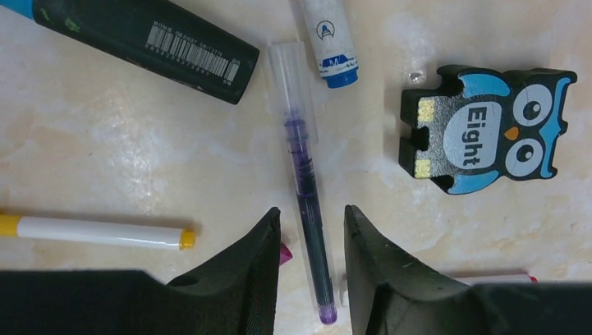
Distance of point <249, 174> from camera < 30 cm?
yes
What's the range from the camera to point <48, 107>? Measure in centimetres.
14.7 cm
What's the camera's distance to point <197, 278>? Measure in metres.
0.078 m
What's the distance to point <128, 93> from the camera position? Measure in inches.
5.8 in
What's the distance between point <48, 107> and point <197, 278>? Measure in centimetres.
11.4 cm
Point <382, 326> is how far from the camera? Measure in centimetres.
6.4 cm
